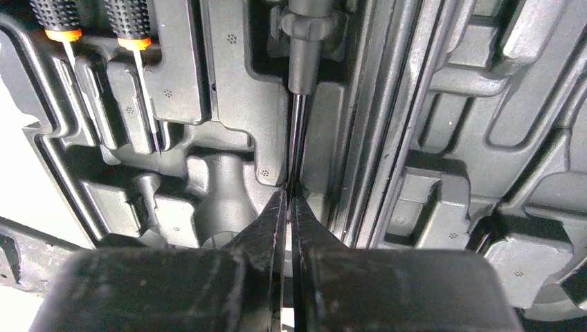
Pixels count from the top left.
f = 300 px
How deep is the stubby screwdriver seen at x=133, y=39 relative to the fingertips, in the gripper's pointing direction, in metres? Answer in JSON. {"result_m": 0.024}
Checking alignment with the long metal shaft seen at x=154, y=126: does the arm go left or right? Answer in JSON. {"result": "left"}
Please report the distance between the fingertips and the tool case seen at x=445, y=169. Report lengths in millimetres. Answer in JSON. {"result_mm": 73}
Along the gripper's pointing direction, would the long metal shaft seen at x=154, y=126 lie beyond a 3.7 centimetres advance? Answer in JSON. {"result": false}
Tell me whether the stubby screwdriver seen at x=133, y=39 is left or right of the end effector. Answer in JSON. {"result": "left"}
